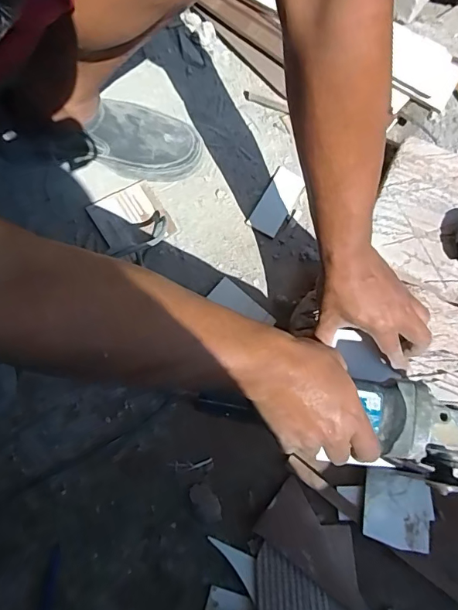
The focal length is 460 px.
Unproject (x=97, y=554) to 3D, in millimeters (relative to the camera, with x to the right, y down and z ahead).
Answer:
(-147, 280, 518)

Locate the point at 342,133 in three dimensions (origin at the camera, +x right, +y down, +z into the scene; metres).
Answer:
(0.088, -0.133, 0.351)

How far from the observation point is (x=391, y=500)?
1.729 ft

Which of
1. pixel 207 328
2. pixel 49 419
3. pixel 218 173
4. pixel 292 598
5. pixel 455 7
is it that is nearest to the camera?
pixel 207 328

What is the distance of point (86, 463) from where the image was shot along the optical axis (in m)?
0.54

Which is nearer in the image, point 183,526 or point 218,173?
point 183,526

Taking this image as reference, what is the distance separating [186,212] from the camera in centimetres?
63.5

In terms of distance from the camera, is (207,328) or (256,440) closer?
(207,328)

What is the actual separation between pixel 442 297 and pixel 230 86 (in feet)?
1.47

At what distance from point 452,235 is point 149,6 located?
43.2 cm

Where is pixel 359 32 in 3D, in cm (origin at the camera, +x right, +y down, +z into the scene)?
(8.6, -17.9, 29.7)

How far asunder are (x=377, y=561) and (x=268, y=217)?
0.45 meters

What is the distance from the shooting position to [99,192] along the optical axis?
0.63 metres

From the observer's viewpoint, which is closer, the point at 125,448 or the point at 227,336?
the point at 227,336

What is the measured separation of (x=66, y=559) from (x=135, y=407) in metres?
0.18

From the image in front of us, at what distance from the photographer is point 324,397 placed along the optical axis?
1.287 feet

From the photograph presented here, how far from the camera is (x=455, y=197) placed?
59.3 centimetres

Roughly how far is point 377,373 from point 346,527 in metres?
0.19

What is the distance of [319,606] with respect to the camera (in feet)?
1.59

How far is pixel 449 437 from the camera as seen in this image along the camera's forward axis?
41.0 cm

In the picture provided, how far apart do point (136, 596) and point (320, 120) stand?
516mm

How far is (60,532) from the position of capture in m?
0.52

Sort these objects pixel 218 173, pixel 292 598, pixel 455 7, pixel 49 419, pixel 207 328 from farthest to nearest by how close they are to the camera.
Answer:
pixel 455 7
pixel 218 173
pixel 49 419
pixel 292 598
pixel 207 328
